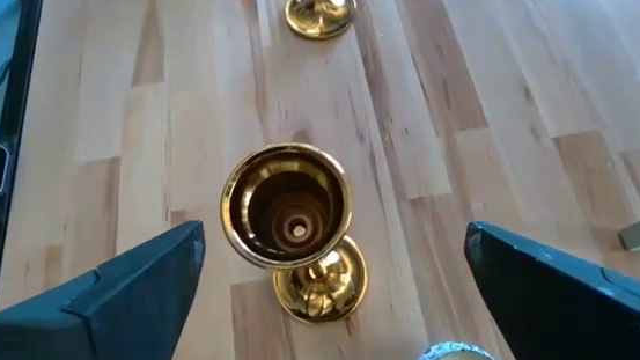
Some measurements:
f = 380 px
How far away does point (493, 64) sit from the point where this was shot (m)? 0.328m
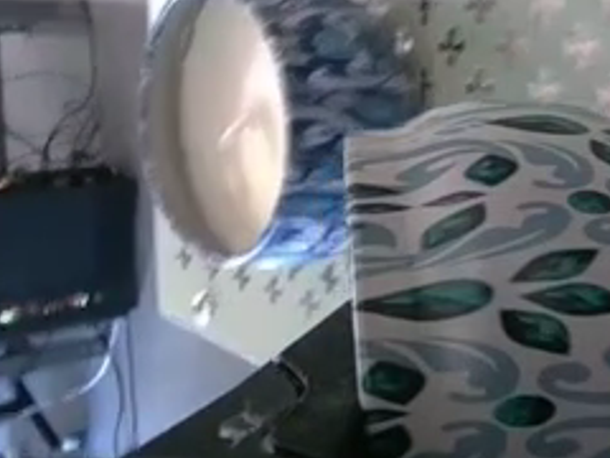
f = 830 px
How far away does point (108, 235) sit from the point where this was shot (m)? 2.540m
